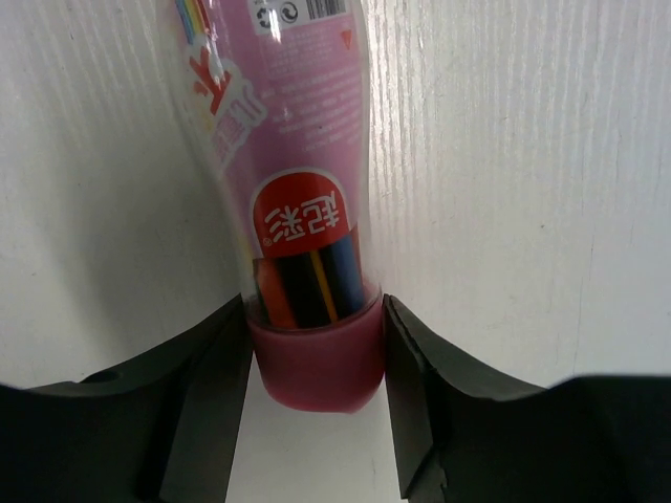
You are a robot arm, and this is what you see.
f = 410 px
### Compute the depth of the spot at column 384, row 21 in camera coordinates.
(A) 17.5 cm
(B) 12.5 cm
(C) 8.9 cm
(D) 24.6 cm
B

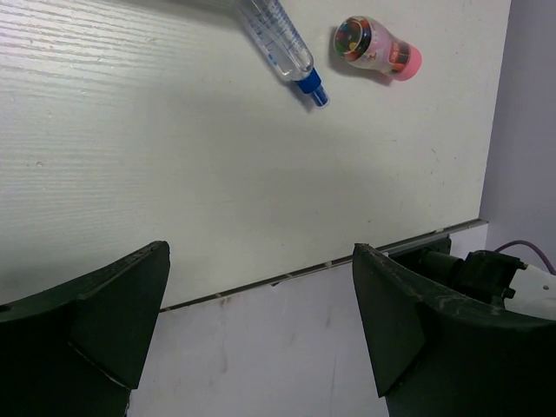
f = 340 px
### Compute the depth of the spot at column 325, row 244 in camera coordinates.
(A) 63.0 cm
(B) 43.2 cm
B

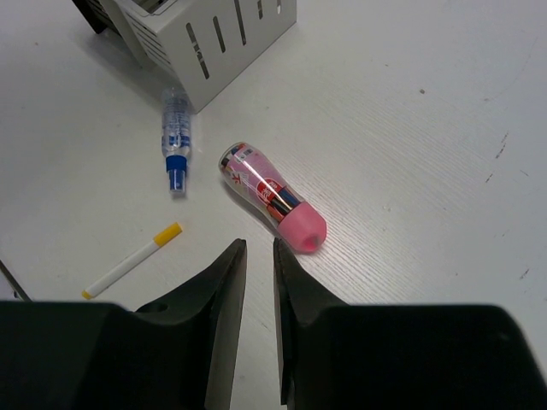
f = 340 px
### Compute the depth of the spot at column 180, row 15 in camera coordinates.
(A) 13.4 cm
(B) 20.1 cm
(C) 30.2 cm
C

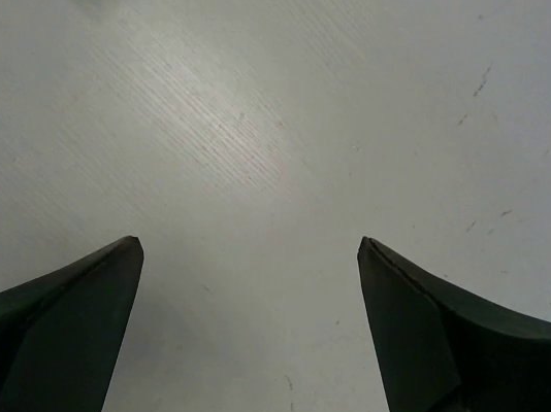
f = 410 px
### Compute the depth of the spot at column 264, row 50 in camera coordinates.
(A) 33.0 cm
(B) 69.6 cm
A

